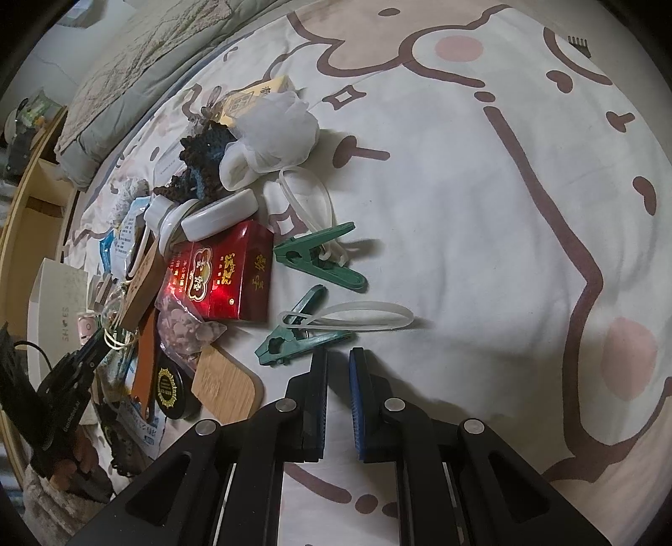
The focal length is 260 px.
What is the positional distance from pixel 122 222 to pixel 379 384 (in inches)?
13.75

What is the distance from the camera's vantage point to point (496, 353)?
94 mm

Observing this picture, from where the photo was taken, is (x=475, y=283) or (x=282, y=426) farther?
(x=475, y=283)

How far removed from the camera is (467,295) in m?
0.104

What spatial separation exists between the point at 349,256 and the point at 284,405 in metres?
0.079

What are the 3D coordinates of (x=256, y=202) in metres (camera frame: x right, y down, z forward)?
(-0.051, -0.055, 0.152)

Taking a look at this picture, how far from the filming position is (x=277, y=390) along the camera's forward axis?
0.133 m

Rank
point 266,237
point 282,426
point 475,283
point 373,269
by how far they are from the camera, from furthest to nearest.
point 266,237 > point 373,269 > point 475,283 > point 282,426

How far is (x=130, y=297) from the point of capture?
0.163m

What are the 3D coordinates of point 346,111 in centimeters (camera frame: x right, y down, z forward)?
(0.6, -12.0, 14.6)

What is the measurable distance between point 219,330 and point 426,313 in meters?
0.111

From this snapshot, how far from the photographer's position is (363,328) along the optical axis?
0.120m

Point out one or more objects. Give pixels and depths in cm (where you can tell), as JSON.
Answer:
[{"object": "white shoe box", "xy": [59, 290]}, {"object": "red box", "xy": [221, 273], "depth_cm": 13.4}]

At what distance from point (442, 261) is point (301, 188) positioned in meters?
0.092

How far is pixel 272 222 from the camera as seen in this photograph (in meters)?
0.153

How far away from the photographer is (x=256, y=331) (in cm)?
14.4

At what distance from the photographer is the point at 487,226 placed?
0.103m

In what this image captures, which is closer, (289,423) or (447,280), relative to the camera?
(289,423)
